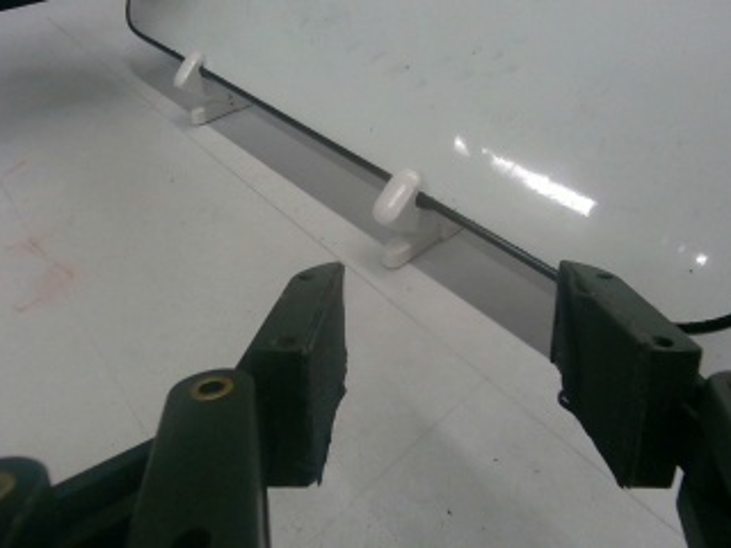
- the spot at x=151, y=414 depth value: 169 mm
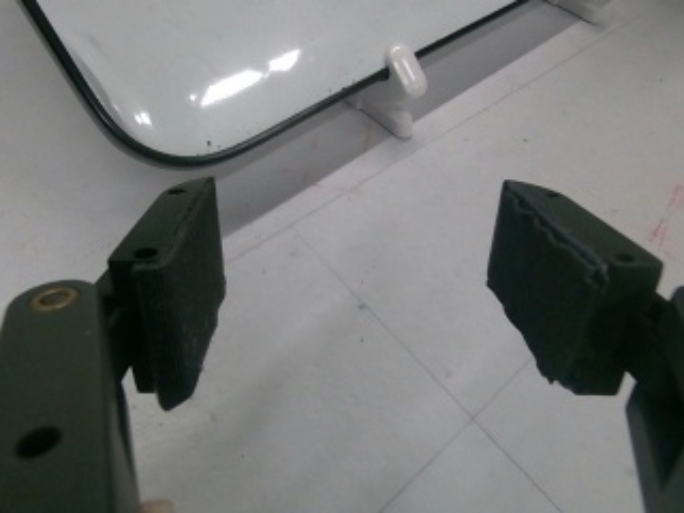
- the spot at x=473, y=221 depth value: 188 mm
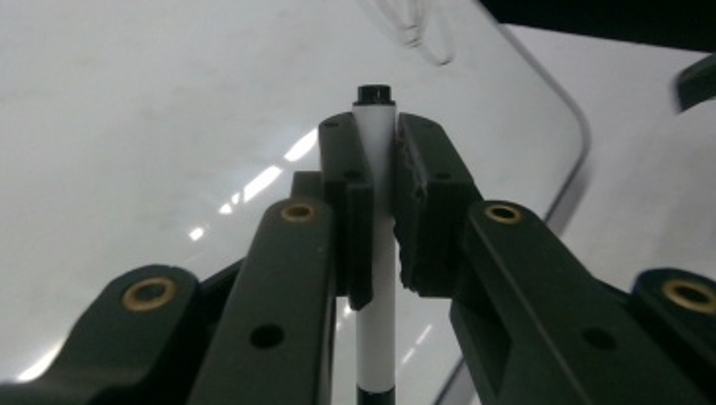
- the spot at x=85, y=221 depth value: 166 mm
